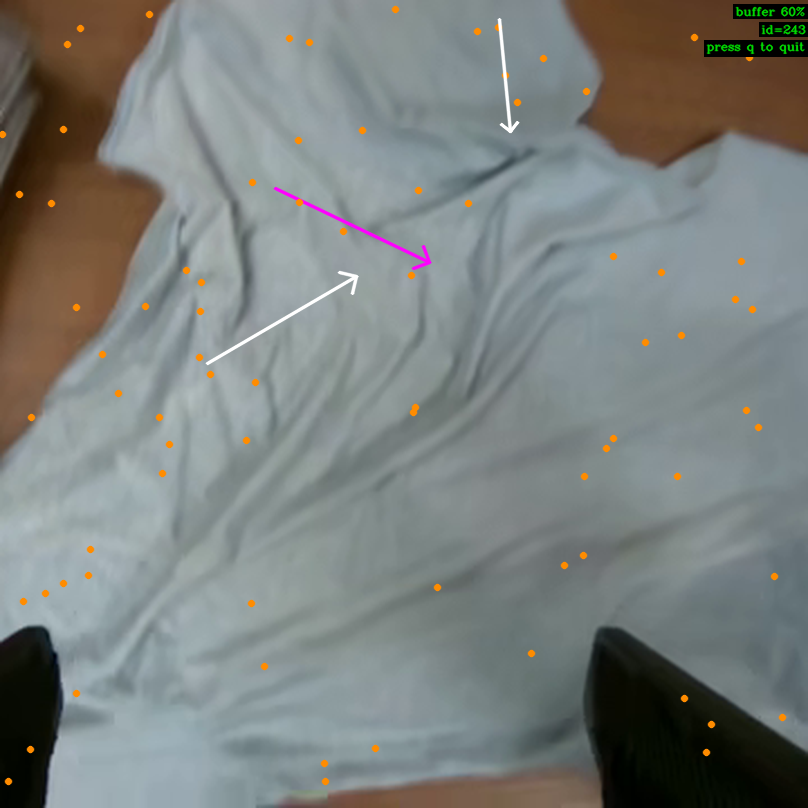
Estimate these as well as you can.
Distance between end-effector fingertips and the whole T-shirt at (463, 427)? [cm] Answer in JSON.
{"answer_cm": 33.7}
